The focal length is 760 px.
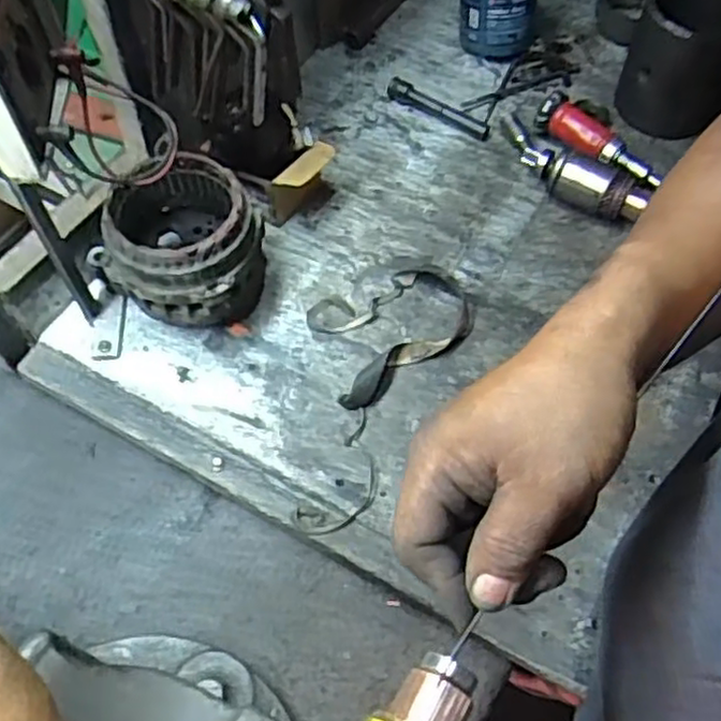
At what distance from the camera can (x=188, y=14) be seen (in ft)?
1.925

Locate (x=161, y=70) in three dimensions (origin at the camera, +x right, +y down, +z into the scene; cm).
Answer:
(-17.4, -25.4, 66.8)

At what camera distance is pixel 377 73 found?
0.913 metres

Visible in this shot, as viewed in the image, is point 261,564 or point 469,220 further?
point 469,220

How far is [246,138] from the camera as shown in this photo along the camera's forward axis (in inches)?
28.55

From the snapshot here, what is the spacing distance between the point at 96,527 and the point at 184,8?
43.1 cm

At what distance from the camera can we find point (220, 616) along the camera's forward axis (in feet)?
2.030

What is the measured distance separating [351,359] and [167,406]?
17.1 centimetres

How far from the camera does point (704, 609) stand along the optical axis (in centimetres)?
34.3

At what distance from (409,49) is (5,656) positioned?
84.2 centimetres

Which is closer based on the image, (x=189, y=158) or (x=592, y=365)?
(x=592, y=365)

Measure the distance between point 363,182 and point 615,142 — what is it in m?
0.275

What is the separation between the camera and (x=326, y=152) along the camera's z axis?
75.5 centimetres

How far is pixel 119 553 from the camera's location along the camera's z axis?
25.59 inches

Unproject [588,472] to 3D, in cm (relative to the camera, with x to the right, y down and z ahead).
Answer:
(9.0, 4.4, 29.4)

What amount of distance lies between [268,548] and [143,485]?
0.425 feet

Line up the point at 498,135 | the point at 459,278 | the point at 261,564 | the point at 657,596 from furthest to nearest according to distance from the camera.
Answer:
the point at 498,135, the point at 459,278, the point at 261,564, the point at 657,596

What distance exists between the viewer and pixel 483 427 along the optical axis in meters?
0.308

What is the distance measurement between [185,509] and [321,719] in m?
0.211

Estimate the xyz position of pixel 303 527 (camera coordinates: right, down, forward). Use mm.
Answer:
(-47, 138, 629)

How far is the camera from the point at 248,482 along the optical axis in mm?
654

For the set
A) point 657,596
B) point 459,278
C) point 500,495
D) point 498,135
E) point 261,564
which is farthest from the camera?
point 498,135

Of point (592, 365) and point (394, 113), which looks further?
point (394, 113)
